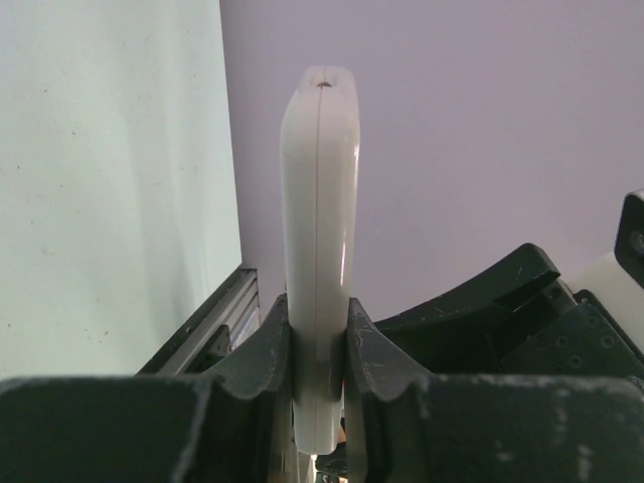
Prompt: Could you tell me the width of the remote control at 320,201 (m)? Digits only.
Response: 0.017

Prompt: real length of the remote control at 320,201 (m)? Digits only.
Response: 0.120

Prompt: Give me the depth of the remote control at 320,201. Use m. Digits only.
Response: 0.092

